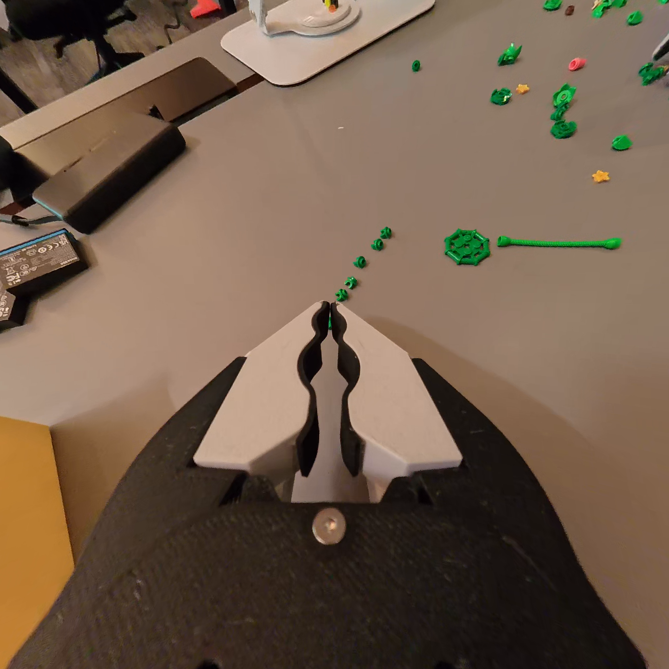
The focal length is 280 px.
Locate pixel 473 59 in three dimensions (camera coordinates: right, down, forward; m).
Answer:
(0.136, -0.269, 0.275)

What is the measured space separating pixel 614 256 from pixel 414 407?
195 mm

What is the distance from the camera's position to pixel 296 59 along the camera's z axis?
1.013ft

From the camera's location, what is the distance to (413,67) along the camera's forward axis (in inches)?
10.86

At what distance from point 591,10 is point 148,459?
0.513 m

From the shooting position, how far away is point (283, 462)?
0.221ft

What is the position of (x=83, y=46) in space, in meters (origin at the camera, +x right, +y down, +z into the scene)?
(-1.884, -2.162, 2.107)

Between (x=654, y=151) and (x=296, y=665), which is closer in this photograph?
(x=296, y=665)

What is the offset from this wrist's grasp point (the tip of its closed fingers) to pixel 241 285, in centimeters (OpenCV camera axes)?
(-6.7, -2.1, 5.1)

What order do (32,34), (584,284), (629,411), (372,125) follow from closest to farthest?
(629,411), (584,284), (372,125), (32,34)

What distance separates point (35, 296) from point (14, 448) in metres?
0.135

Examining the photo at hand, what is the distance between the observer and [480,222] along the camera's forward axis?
19.9cm

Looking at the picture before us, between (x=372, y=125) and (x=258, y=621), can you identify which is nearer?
(x=258, y=621)

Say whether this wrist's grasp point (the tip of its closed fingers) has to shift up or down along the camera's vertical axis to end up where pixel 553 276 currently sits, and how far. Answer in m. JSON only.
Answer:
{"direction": "up", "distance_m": 0.022}

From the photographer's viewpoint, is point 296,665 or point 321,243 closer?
point 296,665

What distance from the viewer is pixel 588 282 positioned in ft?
0.564

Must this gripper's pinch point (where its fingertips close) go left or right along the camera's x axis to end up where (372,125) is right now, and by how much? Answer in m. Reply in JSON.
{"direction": "right", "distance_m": 0.035}

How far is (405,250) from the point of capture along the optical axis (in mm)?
198

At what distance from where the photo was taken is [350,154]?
0.801ft

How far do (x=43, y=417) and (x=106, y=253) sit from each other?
13.1 cm

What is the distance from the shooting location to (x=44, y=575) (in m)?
0.129

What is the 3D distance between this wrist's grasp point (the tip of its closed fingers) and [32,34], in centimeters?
208.8

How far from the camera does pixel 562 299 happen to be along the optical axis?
17.0cm

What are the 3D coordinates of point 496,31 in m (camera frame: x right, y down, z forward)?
(0.167, -0.312, 0.289)

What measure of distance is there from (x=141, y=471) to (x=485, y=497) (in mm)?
74

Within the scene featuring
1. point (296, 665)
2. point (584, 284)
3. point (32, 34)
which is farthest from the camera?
point (32, 34)

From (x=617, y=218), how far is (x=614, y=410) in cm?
13.2
